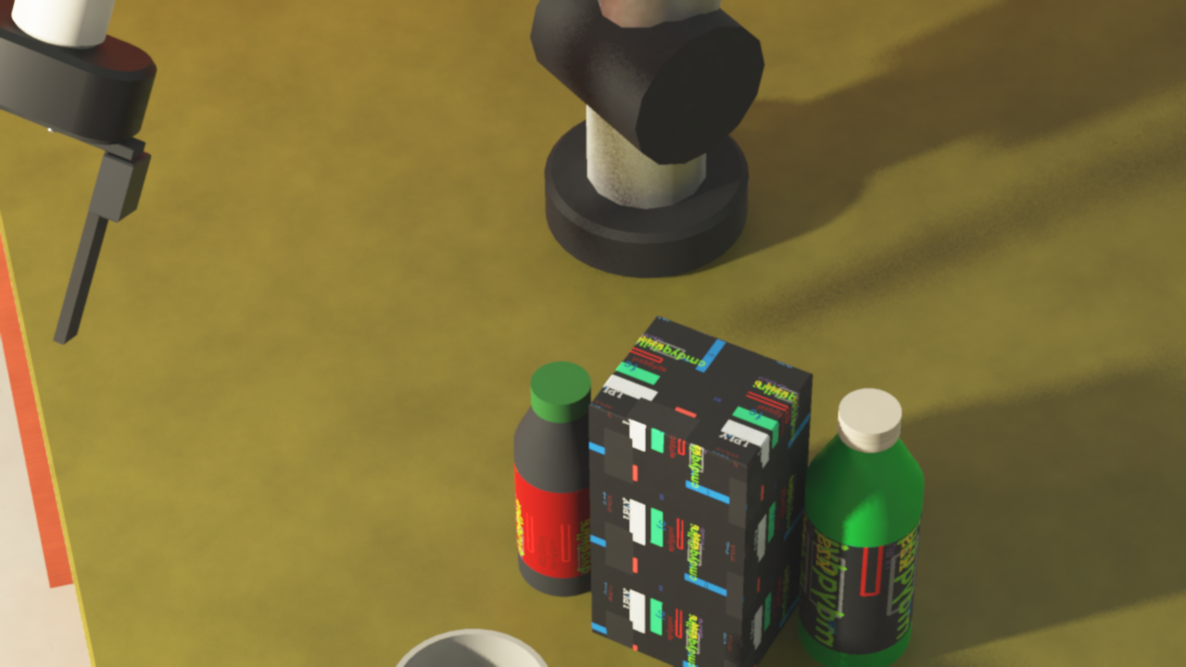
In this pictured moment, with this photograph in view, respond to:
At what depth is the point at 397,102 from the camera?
6.437 feet

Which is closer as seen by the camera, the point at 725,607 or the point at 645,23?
the point at 725,607

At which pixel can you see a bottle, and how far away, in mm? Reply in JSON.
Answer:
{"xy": [861, 538], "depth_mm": 1575}

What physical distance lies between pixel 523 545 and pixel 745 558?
0.500 ft

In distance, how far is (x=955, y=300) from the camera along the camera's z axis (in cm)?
183.7

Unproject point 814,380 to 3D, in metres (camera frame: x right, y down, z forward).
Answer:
(0.122, 0.026, 1.794)

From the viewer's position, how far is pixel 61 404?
1786mm

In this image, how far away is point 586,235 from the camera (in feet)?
6.033

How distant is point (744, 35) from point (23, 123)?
463 mm

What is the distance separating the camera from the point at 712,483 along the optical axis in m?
1.539

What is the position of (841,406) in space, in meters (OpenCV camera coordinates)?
(0.119, 0.035, 1.555)

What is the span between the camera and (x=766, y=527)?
1.581 m

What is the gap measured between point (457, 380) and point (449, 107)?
229 millimetres

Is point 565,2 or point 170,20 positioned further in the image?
point 170,20

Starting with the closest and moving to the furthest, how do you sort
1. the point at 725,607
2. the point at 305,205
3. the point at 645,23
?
the point at 725,607
the point at 645,23
the point at 305,205

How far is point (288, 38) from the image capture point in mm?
2005

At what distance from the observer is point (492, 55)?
1.992m

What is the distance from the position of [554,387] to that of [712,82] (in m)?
0.251
